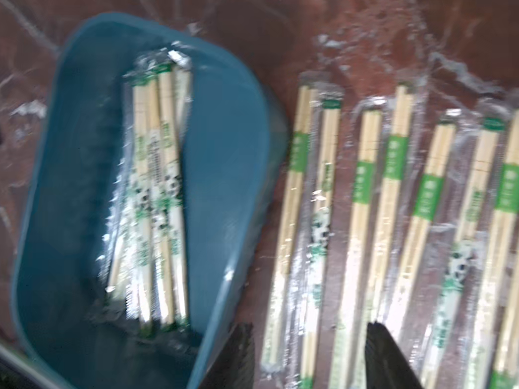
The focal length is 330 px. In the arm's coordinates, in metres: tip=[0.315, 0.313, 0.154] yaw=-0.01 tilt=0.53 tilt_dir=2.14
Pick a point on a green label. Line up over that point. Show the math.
Green label: at (514, 173)
Spot straight below the gripper: (372, 220)
Offset right in the image: about 0.085 m
Offset up in the image: about 0.034 m
Image right, in the arm's axes = (cos(yaw), sin(yaw)) = (cos(-0.01), sin(-0.01)) = (1.000, -0.010)
Image up, in the arm's axes = (-sin(yaw), cos(yaw)) = (0.010, 1.000)
Move = offset right * image right + offset up * image up = 0.085 * (1.000, -0.010) + 0.034 * (0.010, 1.000) = (0.085, 0.033) m
New position = tip + move = (0.315, 0.313) + (0.085, 0.033) = (0.400, 0.346) m
Distance to move = sqrt(0.085^2 + 0.033^2) = 0.091 m
Already lined up (within 0.02 m)? 0.091 >= 0.02, so no
